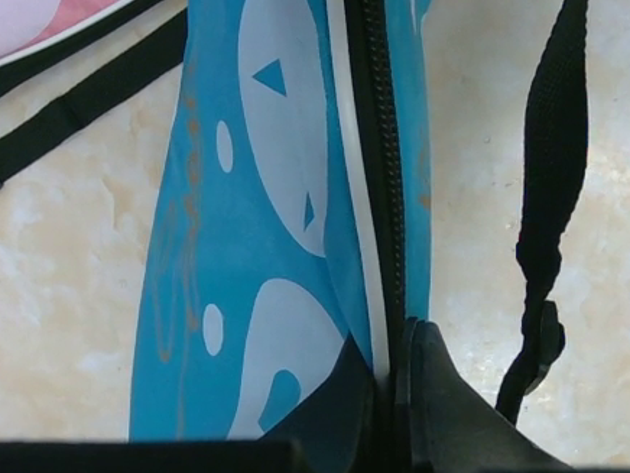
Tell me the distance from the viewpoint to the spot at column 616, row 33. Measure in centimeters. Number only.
25.2
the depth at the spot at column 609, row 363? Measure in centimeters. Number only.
28.6
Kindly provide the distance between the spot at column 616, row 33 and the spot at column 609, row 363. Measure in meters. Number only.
0.153
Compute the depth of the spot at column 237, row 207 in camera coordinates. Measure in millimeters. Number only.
212
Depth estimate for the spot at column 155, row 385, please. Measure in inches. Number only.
11.4
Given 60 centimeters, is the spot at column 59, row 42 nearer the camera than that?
yes
